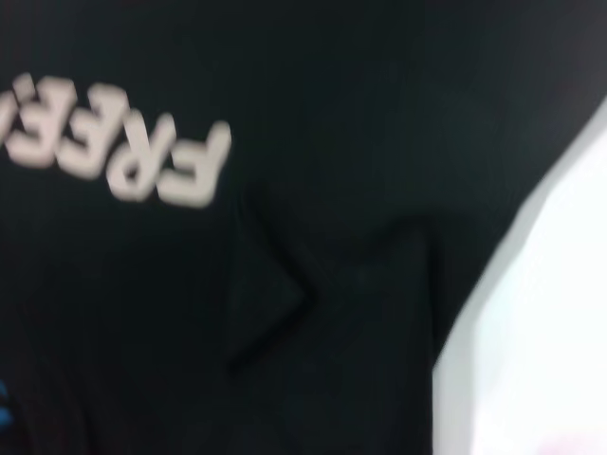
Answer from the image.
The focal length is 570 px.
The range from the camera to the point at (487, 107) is 27.1 cm.
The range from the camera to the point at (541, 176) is 25.4 cm.
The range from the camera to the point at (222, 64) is 32.5 cm.
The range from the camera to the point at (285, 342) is 26.3 cm.
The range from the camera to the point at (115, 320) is 29.3 cm.
